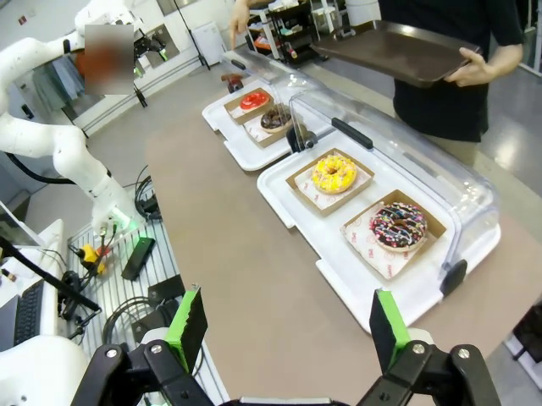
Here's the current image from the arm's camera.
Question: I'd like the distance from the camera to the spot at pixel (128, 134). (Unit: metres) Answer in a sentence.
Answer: Measured from the camera, the spot at pixel (128, 134) is 3.237 m away.

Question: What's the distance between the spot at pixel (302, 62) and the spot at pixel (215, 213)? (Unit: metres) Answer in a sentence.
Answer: The segment joining the spot at pixel (302, 62) and the spot at pixel (215, 213) has a length of 2.852 m.

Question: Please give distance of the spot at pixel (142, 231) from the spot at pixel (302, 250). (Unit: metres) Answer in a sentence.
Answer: The segment joining the spot at pixel (142, 231) and the spot at pixel (302, 250) has a length of 0.636 m.

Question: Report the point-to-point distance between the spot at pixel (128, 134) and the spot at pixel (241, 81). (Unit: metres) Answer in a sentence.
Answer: In the real scene, the spot at pixel (128, 134) and the spot at pixel (241, 81) are separated by 2.654 m, point to point.

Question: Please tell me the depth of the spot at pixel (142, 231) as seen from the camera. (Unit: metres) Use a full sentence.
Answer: The distance from the camera to the spot at pixel (142, 231) comes out to 0.972 m.

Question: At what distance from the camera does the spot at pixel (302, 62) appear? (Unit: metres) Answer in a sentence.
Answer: Along the camera's viewing axis, the spot at pixel (302, 62) is 3.024 m out.

